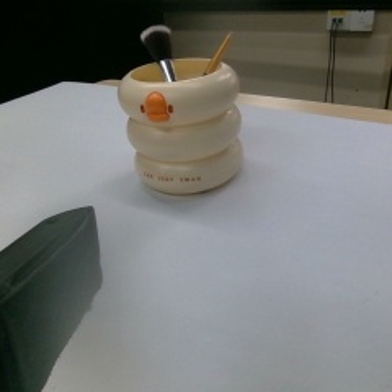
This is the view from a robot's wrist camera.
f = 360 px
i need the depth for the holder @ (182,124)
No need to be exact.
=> approximately 28 centimeters
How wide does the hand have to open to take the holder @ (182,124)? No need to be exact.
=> approximately 10 centimeters
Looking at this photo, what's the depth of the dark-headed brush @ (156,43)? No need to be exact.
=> approximately 32 centimeters
